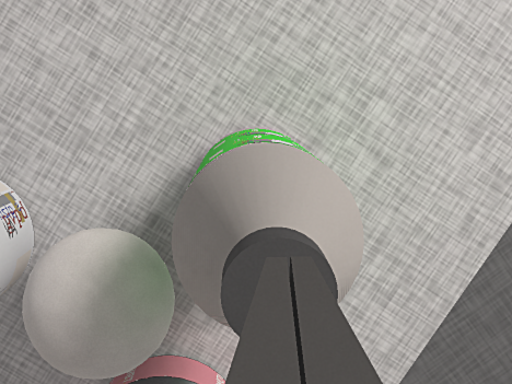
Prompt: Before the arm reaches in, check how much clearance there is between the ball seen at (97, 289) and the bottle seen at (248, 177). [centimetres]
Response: 2.5 cm

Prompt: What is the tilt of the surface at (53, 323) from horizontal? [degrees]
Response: 23 deg

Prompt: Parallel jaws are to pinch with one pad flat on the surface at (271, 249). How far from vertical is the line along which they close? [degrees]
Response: 0 deg

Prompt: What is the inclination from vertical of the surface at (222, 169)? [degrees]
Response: 29 deg

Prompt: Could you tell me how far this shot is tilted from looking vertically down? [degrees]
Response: 9 deg

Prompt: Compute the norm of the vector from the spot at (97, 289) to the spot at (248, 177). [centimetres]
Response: 11.5 cm

